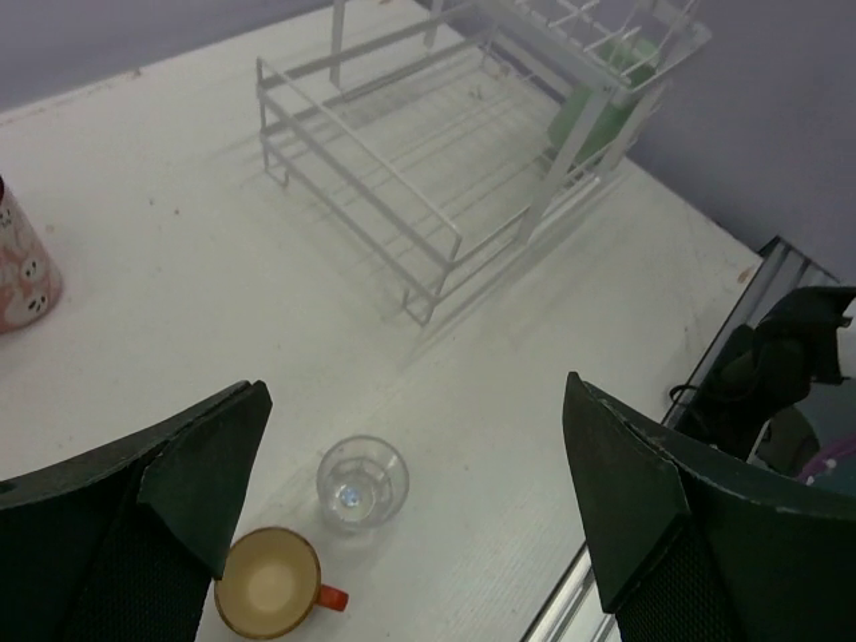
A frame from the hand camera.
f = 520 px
Which direction, right or left from the camera's perspective, does the pink patterned cup near (31,281) travel if someone pushes it directly toward the orange cup near (269,589)? Right
Would pulling the orange cup near (269,589) to the left bring it closer to the centre of the photo? No
Sweeping your eyes across from the right edge, would the pink patterned cup near (31,281) be seen after or before the midpoint? After
